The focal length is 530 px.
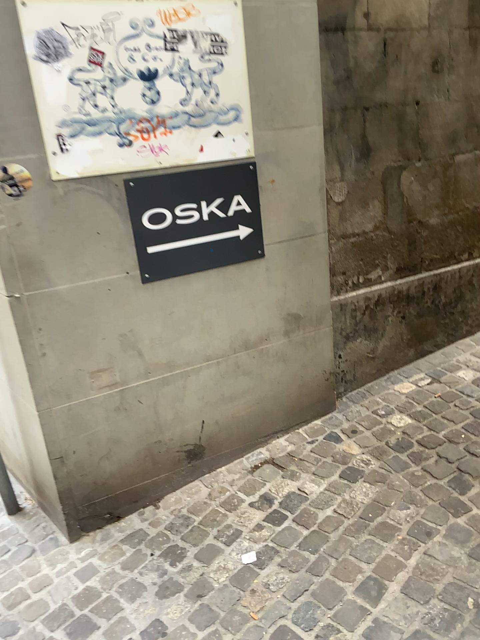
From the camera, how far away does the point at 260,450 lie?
8.30ft

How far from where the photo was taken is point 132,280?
6.83 feet

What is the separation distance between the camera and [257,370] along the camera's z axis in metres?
2.46

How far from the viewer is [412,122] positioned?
2.63m

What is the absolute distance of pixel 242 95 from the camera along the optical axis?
6.88ft

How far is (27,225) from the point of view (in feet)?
6.08

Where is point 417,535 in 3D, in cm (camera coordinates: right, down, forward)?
(63, 79, 189)

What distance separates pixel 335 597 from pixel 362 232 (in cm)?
165

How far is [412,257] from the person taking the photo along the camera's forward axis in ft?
9.37

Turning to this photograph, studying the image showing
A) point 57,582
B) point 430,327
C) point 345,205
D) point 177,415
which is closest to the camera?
point 57,582

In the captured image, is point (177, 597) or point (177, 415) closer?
point (177, 597)

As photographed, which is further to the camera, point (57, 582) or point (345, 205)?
point (345, 205)

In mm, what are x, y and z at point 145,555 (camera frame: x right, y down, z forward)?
(-360, 927, 2037)

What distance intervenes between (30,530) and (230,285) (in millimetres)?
1399

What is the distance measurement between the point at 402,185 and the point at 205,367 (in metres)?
1.37

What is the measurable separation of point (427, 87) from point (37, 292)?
2.08 meters

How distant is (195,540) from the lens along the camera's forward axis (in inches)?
81.1

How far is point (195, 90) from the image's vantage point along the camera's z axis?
200 cm

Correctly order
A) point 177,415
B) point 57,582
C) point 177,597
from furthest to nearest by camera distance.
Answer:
point 177,415 > point 57,582 > point 177,597

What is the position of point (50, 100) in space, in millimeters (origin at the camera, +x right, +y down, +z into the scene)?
(-634, -714, 1784)

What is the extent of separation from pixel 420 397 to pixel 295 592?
50.3 inches

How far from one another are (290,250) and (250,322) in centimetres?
37

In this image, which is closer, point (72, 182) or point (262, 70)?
point (72, 182)
